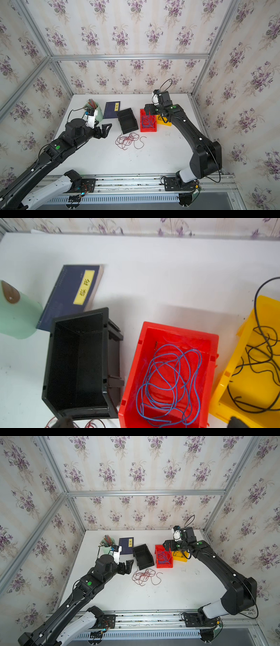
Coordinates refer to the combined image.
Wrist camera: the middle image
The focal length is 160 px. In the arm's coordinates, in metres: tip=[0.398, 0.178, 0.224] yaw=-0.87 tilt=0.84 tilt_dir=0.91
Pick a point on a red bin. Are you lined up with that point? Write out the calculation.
Red bin: at (179, 331)
Spot straight below the gripper: (173, 408)
Gap right in the image ≈ 0.019 m
Gap up in the image ≈ 0.106 m
Image right, in the arm's axes = (cos(yaw), sin(yaw)) = (cos(-0.87), sin(-0.87)) = (0.645, -0.764)
Image up, in the arm's axes = (-sin(yaw), cos(yaw)) = (0.764, 0.645)
Move = gap right × image right + gap up × image up = 0.019 × (0.645, -0.764) + 0.106 × (0.764, 0.645) = (0.093, 0.054) m
Goal = tip + move = (0.398, 0.178) + (0.093, 0.054) = (0.491, 0.232) m
Length of the move = √(0.093² + 0.054²) = 0.108 m
Lined up (within 0.02 m)? 0.108 ≥ 0.02, so no
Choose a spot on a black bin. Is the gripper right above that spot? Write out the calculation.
Black bin: at (79, 316)
Spot straight below the gripper: (173, 408)
Gap right in the image ≈ -0.162 m
Gap up in the image ≈ 0.147 m
Image right, in the arm's axes = (cos(yaw), sin(yaw)) = (cos(-0.87), sin(-0.87)) = (0.645, -0.764)
Image up, in the arm's axes = (-sin(yaw), cos(yaw)) = (0.764, 0.645)
Move = gap right × image right + gap up × image up = -0.162 × (0.645, -0.764) + 0.147 × (0.764, 0.645) = (0.008, 0.219) m
Goal = tip + move = (0.398, 0.178) + (0.008, 0.219) = (0.406, 0.397) m
Length of the move = √(0.008² + 0.219²) = 0.219 m
Lined up (within 0.02 m)? 0.219 ≥ 0.02, so no
